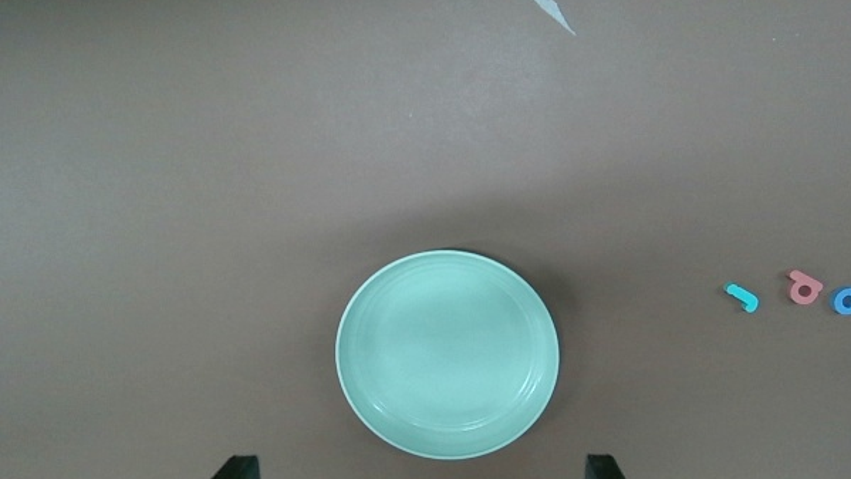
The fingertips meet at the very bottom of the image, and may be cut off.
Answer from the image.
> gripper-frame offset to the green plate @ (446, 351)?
left: 1mm, down: 51mm and forward: 334mm
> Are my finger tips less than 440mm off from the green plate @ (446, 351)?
yes
